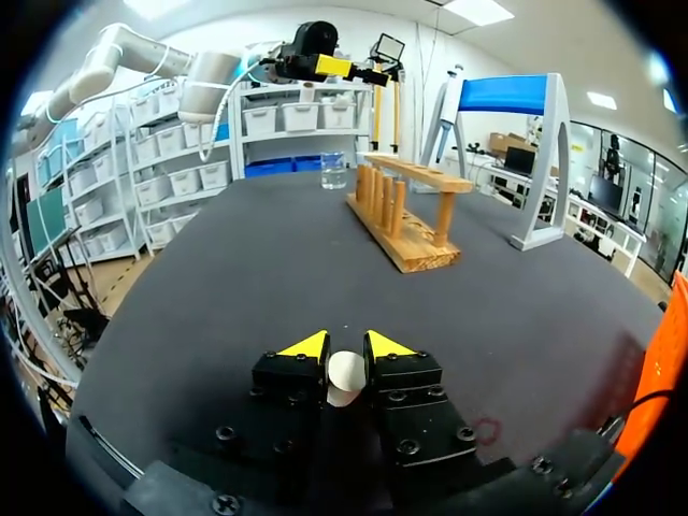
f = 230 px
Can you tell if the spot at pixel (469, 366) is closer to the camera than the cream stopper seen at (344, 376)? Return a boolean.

False

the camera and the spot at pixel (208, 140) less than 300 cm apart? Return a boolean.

True

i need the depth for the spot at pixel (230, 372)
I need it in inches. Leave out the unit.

4.4

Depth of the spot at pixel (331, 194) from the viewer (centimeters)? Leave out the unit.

47.2

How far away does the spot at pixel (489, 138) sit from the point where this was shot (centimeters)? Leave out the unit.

263.9

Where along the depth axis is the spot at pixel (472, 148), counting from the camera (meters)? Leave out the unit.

2.049

